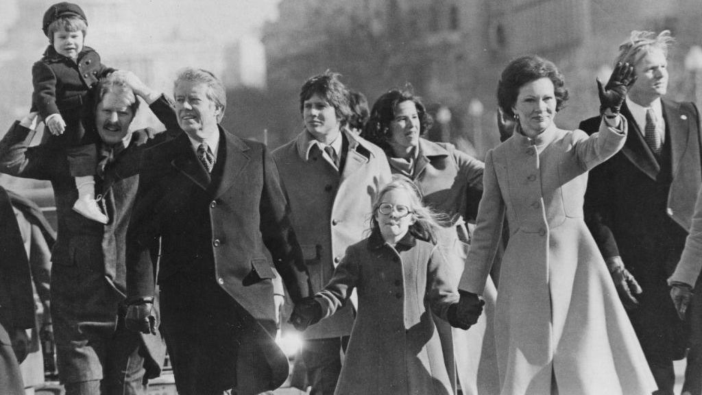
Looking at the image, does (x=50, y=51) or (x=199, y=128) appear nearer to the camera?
(x=199, y=128)

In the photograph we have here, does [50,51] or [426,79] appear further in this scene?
[426,79]

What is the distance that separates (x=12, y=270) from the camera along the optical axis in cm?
632

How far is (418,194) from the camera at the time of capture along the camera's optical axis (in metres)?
6.19

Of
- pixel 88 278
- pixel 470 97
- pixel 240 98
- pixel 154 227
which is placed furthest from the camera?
pixel 470 97

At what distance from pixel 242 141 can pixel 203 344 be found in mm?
1045

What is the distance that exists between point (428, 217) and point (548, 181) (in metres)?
0.64

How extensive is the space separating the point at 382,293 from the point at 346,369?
425 mm

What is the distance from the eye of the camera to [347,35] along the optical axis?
13.7 meters

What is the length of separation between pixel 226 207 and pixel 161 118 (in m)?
1.11

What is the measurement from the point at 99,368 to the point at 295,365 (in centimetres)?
134

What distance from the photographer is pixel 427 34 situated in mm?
14414

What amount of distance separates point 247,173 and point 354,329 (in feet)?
3.13

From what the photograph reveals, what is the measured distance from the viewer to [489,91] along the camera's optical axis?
583 inches

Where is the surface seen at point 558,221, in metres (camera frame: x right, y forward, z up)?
(1.04, 5.57, -0.12)

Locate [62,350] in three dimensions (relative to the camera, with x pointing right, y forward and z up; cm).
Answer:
(-164, 631, -87)

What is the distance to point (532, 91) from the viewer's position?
18.4 ft

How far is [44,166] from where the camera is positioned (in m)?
6.53

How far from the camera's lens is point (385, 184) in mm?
6160

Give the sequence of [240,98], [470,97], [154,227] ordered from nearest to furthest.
[154,227]
[240,98]
[470,97]

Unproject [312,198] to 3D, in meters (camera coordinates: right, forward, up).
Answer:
(-0.24, 6.91, -0.01)

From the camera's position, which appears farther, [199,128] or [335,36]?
[335,36]

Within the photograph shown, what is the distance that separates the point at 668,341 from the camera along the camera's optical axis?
659 centimetres
